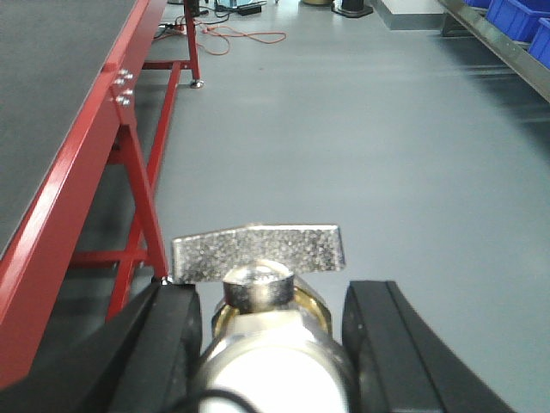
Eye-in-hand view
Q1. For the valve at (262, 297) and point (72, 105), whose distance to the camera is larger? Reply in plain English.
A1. Point (72, 105) lies farther out.

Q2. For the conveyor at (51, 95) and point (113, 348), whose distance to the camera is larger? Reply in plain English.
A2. The conveyor at (51, 95) lies farther out.

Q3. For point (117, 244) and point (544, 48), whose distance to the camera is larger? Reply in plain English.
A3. Point (544, 48) lies farther out.

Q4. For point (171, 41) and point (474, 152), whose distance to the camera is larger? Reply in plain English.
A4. Point (171, 41) lies farther out.

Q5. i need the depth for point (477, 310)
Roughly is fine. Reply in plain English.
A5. 136 centimeters or so.

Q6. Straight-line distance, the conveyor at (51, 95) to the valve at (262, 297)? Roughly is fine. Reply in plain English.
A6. Roughly 82 centimeters in a straight line.

